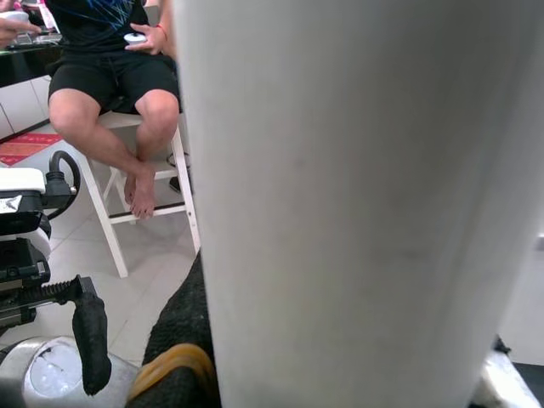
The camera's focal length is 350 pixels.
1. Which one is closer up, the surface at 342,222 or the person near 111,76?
The surface at 342,222 sits closer.
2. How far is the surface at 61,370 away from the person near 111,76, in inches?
39 inches or so.
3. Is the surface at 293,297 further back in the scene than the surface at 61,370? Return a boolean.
false
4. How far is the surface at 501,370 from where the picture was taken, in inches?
Looks like 3 inches.
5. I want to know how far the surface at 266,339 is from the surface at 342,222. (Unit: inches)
That's roughly 1 inch.
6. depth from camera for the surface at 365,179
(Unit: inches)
Roughly 2 inches from the viewpoint.
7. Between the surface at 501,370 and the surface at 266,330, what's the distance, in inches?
Best guess: 2 inches.
